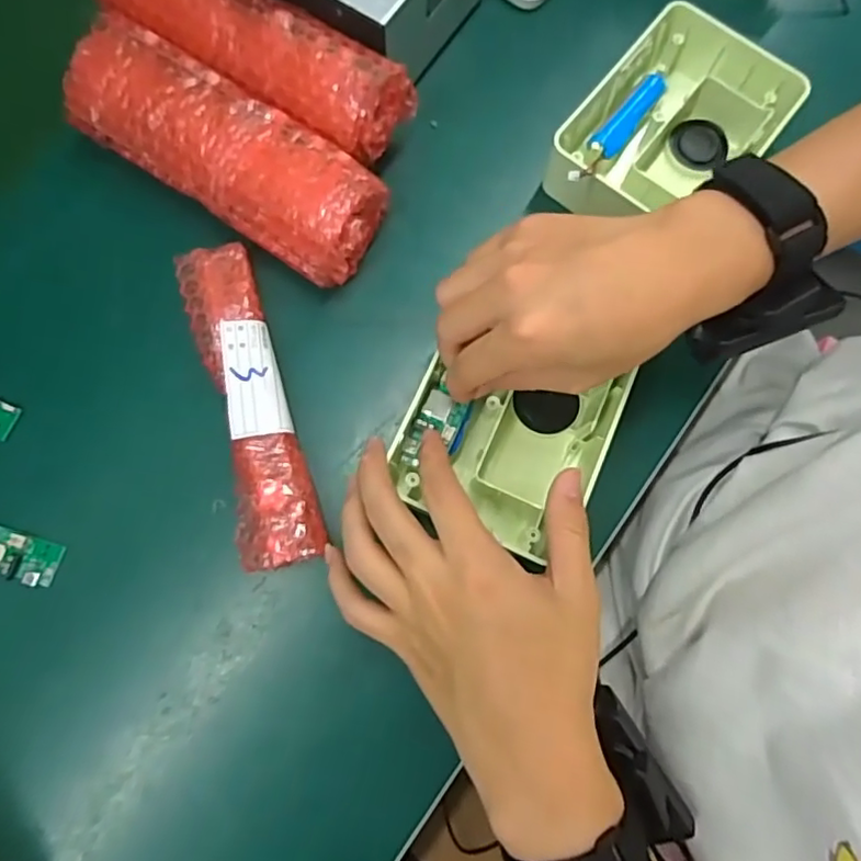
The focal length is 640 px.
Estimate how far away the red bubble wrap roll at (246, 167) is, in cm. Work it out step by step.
Edge pixels: (73, 52), (370, 243)
True size ≈ 21.9 cm
Size in the image = √((370 - 73)² + (243 - 52)²) = 353 px
Depth = focal length · true size / size in the image = 640 · 21.9 / 353 = 39.7 cm
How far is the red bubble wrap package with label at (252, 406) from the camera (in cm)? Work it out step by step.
Edge pixels: (216, 246), (287, 566)
True size ≈ 19.2 cm
Size in the image = √((287 - 216)² + (566 - 246)²) = 328 px
Depth = focal length · true size / size in the image = 640 · 19.2 / 328 = 37.5 cm
